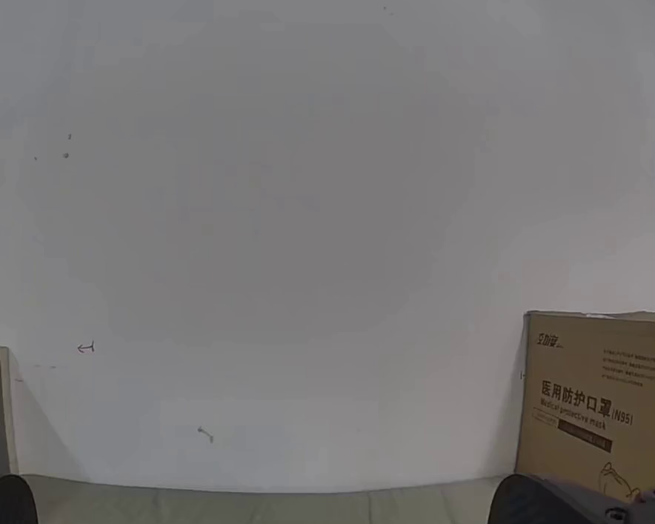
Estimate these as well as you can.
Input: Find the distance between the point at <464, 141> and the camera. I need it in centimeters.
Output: 119.8
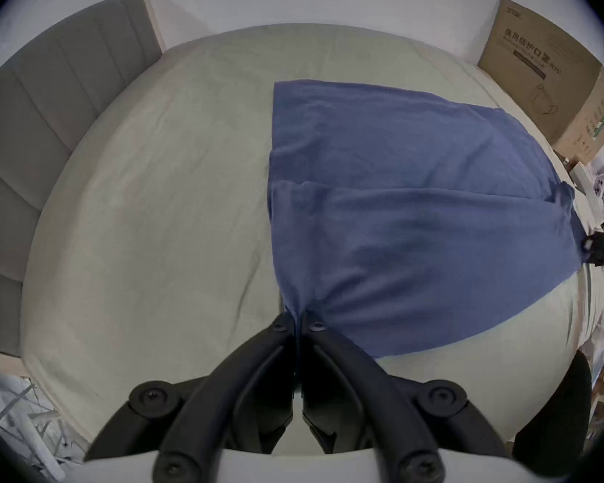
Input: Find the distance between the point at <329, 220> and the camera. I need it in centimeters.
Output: 17.8
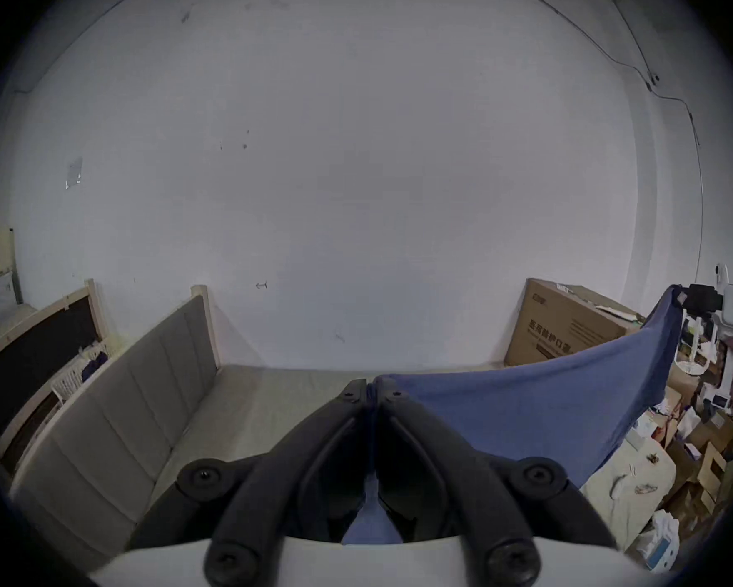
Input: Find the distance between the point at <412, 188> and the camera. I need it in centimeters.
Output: 84.0
